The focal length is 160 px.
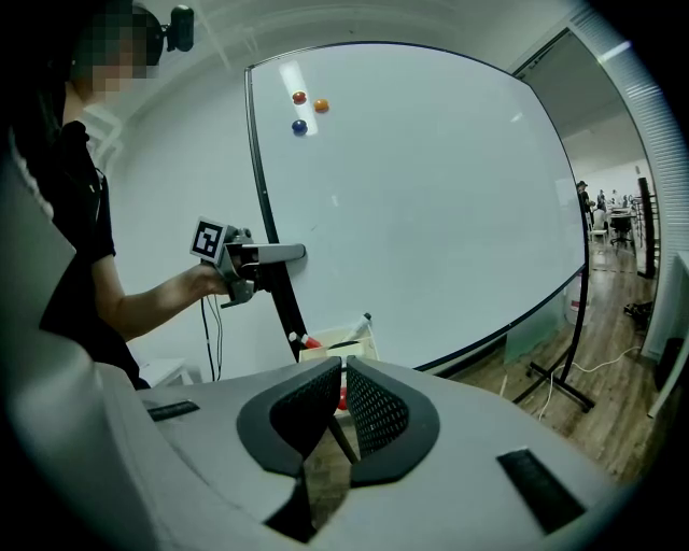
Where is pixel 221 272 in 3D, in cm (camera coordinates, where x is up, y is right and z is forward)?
(-0.1, -20.1, 22.7)

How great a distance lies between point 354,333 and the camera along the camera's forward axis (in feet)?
0.949

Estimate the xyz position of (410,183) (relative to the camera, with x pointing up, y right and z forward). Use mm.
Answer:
(166, 123, 270)

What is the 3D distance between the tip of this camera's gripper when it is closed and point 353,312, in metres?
0.190

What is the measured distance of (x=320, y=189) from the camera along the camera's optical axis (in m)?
0.271

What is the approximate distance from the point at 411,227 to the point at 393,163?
12.8 centimetres

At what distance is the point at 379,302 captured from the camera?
0.293 metres

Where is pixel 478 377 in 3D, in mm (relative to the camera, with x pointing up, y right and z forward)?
(-742, 942, 835)

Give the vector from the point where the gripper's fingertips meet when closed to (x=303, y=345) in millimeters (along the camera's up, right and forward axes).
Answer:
(-81, -69, 168)

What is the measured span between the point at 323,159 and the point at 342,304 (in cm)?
27.0

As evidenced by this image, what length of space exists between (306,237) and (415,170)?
0.242 m

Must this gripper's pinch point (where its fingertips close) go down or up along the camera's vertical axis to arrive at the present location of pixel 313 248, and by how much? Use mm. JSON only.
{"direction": "up", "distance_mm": 96}

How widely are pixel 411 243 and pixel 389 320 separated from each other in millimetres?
149

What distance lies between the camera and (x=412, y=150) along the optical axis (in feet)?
0.860

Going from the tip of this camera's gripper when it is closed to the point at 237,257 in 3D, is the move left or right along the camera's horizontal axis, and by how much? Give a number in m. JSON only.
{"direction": "left", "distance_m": 0.172}

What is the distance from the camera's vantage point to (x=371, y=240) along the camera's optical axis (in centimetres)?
28.2

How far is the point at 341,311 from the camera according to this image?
0.294 metres

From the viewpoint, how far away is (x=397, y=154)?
263 millimetres

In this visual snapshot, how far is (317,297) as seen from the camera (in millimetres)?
293

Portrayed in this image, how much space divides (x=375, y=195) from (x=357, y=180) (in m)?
0.041

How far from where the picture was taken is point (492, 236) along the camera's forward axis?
281mm

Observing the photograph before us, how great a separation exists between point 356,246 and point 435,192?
18.9 centimetres
